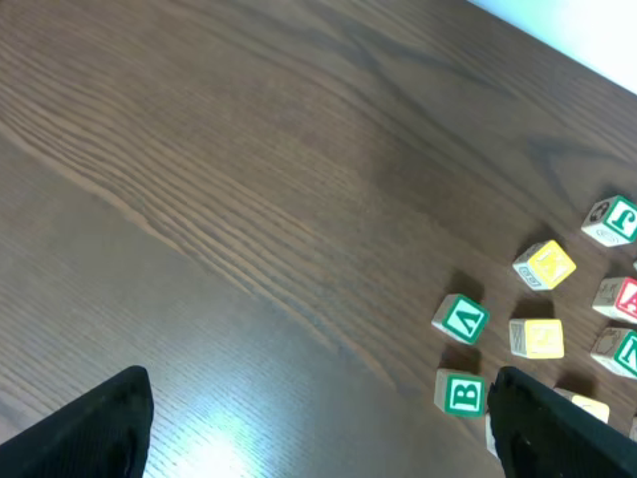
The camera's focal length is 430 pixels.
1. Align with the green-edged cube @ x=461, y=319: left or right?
right
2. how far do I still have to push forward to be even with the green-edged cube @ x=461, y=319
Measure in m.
~0.211 m
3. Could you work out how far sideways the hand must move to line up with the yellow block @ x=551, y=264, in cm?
right by 19.2 cm
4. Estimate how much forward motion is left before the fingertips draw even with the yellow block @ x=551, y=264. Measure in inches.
~9.3 in
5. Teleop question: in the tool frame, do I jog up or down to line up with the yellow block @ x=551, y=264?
down
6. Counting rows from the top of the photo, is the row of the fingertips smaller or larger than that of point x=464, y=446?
smaller
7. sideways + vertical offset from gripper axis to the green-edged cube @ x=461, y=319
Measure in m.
right by 0.115 m, down by 0.137 m
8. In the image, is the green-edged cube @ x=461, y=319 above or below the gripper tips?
above
